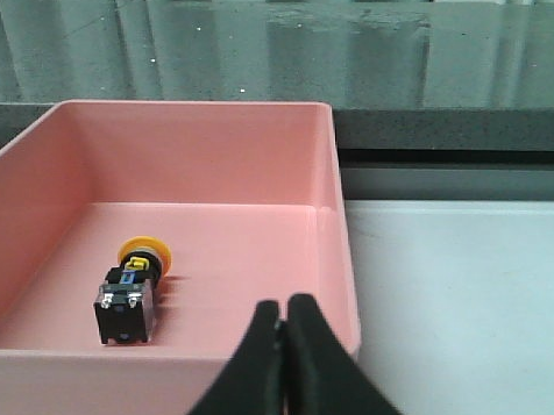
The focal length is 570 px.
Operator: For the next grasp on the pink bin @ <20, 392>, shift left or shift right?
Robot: left
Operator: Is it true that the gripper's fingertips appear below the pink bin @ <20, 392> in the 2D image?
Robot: no
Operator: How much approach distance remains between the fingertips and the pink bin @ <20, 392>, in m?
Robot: about 0.090 metres
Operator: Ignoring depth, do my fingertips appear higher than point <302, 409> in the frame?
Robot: yes
